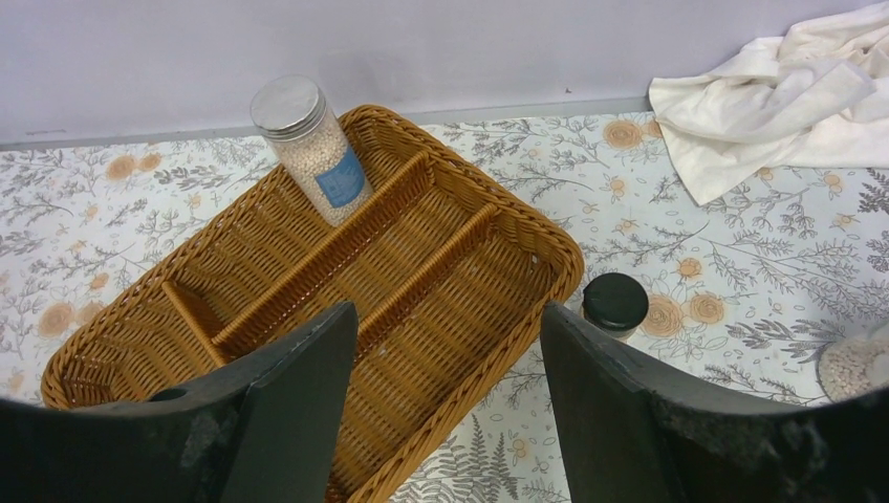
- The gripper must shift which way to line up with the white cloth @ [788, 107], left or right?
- right
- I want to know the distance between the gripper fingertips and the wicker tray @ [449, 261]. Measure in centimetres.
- 25.7 cm
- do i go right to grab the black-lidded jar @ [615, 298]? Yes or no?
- yes
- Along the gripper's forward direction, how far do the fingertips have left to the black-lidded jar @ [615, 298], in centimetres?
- 8.9 cm
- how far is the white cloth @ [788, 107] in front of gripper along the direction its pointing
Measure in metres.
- 0.250 m
